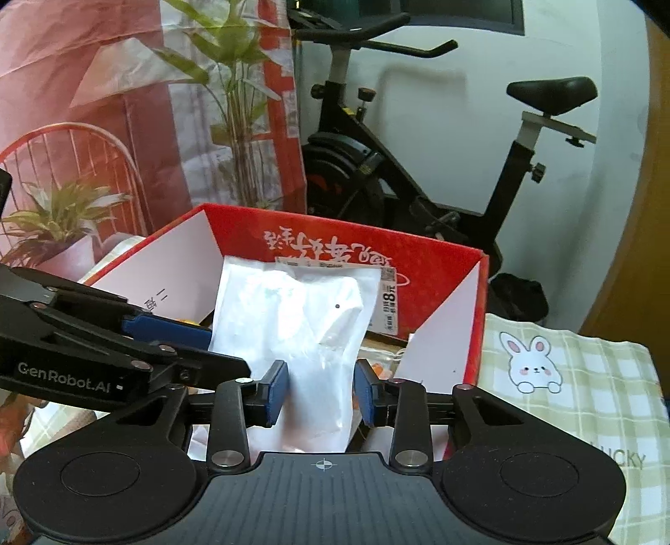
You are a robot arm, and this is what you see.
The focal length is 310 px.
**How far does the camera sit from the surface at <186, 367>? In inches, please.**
4.8 in.

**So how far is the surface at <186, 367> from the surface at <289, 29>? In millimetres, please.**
939 mm.

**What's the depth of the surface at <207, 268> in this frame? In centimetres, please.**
34.8 cm.

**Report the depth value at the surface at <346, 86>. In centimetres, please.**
91.4 cm.

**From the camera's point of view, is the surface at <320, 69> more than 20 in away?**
Yes.

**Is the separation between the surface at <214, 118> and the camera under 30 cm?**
No.

